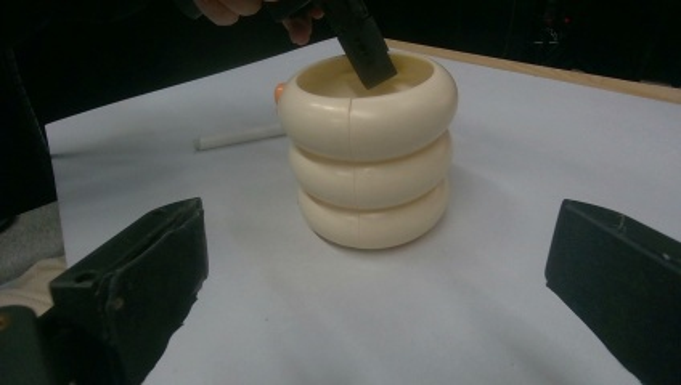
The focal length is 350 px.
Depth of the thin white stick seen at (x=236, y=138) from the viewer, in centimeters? 36.0 centimeters
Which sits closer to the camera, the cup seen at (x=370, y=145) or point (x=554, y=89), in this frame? the cup seen at (x=370, y=145)
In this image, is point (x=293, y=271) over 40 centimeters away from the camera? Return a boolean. false
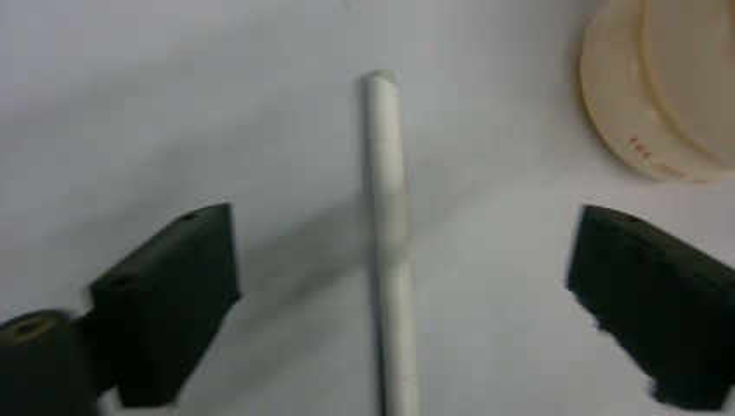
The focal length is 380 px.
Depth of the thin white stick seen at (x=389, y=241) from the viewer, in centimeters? 15.0 centimeters
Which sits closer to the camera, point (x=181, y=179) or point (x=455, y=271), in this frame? point (x=181, y=179)
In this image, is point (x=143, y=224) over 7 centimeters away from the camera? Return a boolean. true
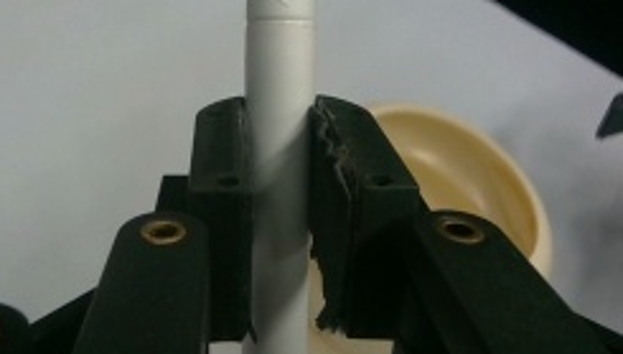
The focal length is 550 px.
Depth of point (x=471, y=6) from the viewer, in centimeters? 52.8 centimeters
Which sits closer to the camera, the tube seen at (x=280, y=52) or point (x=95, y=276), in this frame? the tube seen at (x=280, y=52)
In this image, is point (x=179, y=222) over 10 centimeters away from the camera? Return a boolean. false
